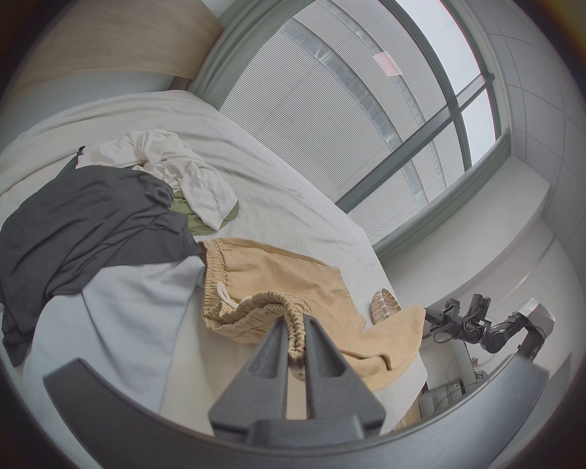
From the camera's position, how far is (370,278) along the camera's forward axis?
2.642 feet

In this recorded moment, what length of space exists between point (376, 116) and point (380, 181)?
564mm

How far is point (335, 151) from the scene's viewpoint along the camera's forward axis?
47.13 inches

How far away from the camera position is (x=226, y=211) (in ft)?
1.097

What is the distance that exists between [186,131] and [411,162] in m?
1.692

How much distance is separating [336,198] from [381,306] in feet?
3.883

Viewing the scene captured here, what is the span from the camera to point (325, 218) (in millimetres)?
840

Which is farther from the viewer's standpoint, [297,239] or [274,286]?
[297,239]

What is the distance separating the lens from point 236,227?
14.02 inches

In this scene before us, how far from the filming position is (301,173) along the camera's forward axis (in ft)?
4.230

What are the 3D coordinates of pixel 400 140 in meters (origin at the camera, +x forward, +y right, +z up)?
(1.127, 0.985, 0.857)

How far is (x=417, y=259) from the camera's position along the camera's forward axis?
5.270 feet

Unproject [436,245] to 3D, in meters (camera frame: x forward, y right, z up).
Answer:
(1.487, 1.734, -0.128)

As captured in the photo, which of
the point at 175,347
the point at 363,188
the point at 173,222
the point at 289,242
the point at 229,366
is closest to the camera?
the point at 175,347

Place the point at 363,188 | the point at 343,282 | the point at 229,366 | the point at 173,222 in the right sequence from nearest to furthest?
the point at 229,366 → the point at 173,222 → the point at 343,282 → the point at 363,188

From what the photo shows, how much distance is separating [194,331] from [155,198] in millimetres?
201

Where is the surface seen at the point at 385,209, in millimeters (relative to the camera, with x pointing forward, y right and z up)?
(1489, 973, 267)

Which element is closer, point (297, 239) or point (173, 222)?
point (173, 222)

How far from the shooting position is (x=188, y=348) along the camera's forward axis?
0.505 ft

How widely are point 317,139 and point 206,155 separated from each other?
97.3 cm

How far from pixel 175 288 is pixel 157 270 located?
0.113 feet

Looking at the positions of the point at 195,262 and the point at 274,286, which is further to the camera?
the point at 274,286

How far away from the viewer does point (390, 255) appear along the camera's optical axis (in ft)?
5.816
